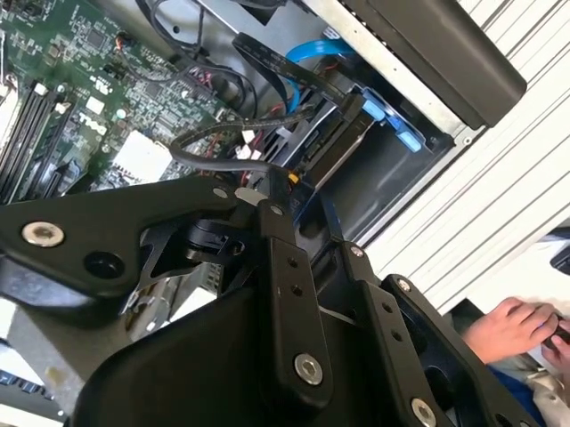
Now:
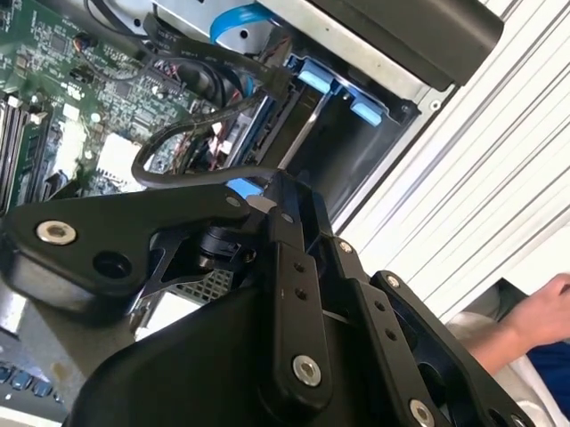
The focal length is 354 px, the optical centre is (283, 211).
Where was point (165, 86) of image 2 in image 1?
[195, 92]
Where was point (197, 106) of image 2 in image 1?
[224, 113]
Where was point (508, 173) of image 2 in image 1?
[486, 202]
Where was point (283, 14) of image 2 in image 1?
[362, 52]
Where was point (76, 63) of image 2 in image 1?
[109, 59]
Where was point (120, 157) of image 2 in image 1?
[138, 154]
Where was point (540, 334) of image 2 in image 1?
[490, 352]
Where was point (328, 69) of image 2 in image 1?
[382, 100]
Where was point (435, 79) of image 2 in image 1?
[471, 119]
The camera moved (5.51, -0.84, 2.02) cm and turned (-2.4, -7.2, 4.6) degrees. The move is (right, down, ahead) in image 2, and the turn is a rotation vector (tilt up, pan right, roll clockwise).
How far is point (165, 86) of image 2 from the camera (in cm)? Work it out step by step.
In image 1: (195, 92)
Lens distortion: small
Without the rotation = (195, 92) rotated by (2.4, 7.2, -4.6) degrees = (230, 84)
Parallax in x = 230 - 165 = 65 px
Pixels from centre = 230 - 283 = -53 px
Depth = (focal length · move right - pixels from centre · move ahead) / parallax = (354 · 5.51 - (-53) · 2.02) / 65 = (1950.54 - (-107.06)) / 65 = 2057.6 / 65 = 31.7 cm
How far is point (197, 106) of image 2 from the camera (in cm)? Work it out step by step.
In image 1: (224, 113)
Lens distortion: small
Without the rotation = (224, 113) rotated by (2.4, 7.2, -4.6) degrees = (260, 102)
Parallax in x = 260 - 197 = 63 px
Pixels from centre = 260 - 283 = -23 px
Depth = (focal length · move right - pixels from centre · move ahead) / parallax = (354 · 5.51 - (-23) · 2.02) / 63 = (1950.54 - (-46.46)) / 63 = 1997 / 63 = 31.7 cm
